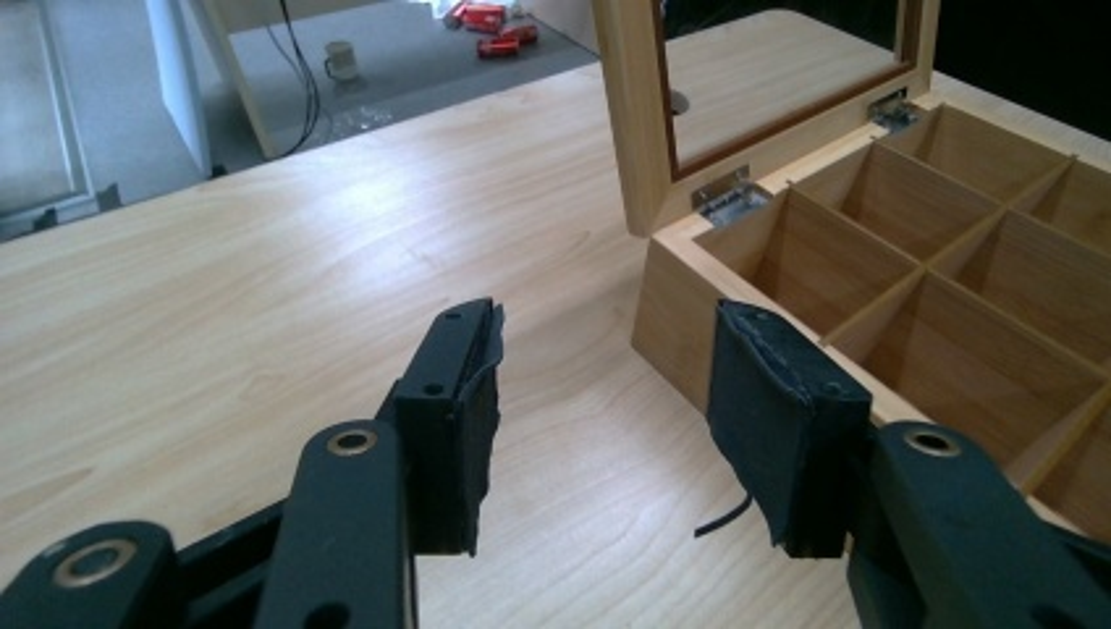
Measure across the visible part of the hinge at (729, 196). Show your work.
Real size ~ 1.9 cm
Edge pixels: (719, 178), (739, 215)
Size in the image = sqrt((739 - 719)**2 + (215 - 178)**2) = 42 px
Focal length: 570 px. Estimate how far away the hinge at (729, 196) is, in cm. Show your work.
Depth = focal length * real size / size in the image = 570 * 1.9 / 42 = 25.8 cm
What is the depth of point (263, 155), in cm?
154.1
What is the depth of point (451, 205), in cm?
37.0
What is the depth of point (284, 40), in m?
2.051
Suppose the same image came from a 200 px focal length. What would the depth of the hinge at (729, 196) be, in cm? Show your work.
Depth = focal length * real size / size in the image = 200 * 1.9 / 42 = 9.0 cm
